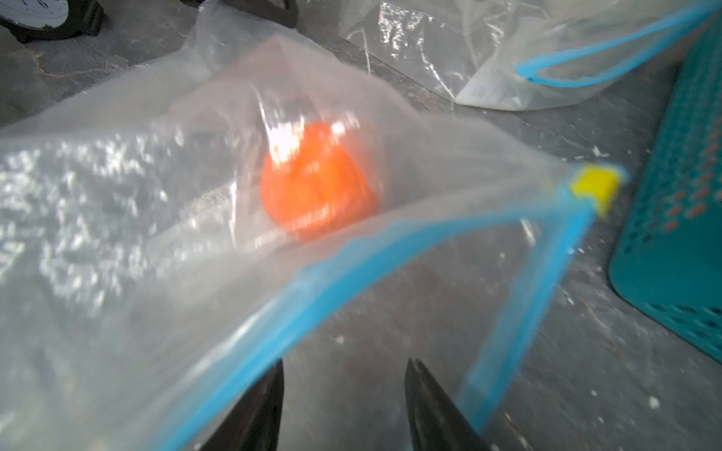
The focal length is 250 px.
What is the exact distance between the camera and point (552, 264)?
0.561 feet

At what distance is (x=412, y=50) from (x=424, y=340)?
9.07 inches

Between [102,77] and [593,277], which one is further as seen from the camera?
[102,77]

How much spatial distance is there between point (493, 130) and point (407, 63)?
0.097 m

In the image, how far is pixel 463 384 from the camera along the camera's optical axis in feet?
0.476

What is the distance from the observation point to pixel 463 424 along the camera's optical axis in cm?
6.2

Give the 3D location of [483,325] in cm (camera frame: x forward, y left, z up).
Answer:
(15.7, -8.3, -5.8)

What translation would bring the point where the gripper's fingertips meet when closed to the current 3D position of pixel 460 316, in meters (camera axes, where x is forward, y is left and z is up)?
(0.064, -0.068, -0.003)

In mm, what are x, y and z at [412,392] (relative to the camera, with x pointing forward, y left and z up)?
(85, -21, -53)

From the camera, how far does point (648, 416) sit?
0.140 meters

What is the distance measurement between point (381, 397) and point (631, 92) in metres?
0.324

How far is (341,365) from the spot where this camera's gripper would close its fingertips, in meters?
0.060

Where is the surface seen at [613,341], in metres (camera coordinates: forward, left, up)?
(0.154, -0.161, -0.066)

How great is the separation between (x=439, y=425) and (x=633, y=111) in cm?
30.8

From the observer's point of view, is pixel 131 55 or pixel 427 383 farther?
pixel 131 55

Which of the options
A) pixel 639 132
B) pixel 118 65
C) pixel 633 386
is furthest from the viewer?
pixel 118 65

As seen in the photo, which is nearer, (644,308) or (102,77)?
(644,308)

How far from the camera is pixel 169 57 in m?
0.245

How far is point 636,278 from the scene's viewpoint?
0.146 m

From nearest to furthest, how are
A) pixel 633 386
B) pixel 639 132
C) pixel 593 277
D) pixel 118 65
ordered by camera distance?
pixel 633 386, pixel 593 277, pixel 639 132, pixel 118 65

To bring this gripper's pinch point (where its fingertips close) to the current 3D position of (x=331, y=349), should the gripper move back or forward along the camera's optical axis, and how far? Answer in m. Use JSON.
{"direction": "forward", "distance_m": 0.057}

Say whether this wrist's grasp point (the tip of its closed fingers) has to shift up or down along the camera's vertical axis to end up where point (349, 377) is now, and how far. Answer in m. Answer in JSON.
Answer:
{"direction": "down", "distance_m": 0.032}

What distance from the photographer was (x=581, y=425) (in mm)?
138

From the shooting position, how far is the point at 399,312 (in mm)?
160

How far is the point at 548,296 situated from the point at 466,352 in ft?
0.218

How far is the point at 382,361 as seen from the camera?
0.150m

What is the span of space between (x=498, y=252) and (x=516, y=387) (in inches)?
2.96
